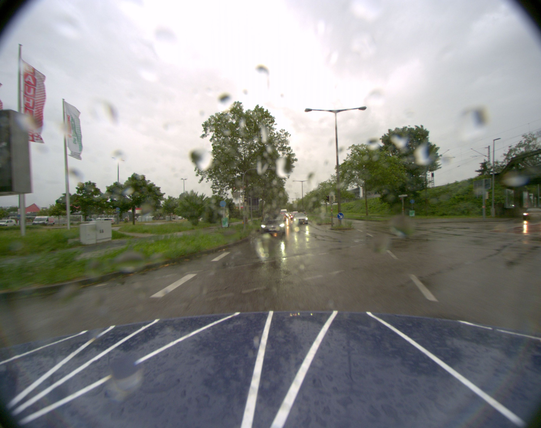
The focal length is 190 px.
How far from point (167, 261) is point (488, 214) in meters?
38.2

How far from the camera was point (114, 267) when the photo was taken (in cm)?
537

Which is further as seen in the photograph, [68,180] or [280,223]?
[68,180]

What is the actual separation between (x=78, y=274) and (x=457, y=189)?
155 ft

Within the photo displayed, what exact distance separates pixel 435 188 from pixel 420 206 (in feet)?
26.0

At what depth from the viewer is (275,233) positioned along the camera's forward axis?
1428 centimetres

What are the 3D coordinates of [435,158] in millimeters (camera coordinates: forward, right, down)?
(32423, 28059, -9721)

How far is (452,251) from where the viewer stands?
290 inches

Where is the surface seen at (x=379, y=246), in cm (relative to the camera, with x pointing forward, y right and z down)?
(892, 508, 143)

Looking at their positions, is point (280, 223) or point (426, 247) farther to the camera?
point (280, 223)

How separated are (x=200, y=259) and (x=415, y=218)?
1248 inches

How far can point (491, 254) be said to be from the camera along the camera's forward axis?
22.3ft

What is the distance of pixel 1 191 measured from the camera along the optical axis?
646 cm

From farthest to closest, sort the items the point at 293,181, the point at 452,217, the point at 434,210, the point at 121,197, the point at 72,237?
1. the point at 293,181
2. the point at 434,210
3. the point at 452,217
4. the point at 121,197
5. the point at 72,237

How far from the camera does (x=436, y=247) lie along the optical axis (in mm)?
8249

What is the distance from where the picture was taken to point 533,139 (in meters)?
47.6

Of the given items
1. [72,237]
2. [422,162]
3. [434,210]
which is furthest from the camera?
[422,162]

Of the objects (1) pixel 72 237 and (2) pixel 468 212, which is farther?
(2) pixel 468 212

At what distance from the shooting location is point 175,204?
54.4 meters

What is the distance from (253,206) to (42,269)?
68.7 feet

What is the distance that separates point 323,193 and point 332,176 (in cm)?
1323

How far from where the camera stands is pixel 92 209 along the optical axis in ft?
104

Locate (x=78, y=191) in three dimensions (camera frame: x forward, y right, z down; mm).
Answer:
(32581, -33167, -4195)
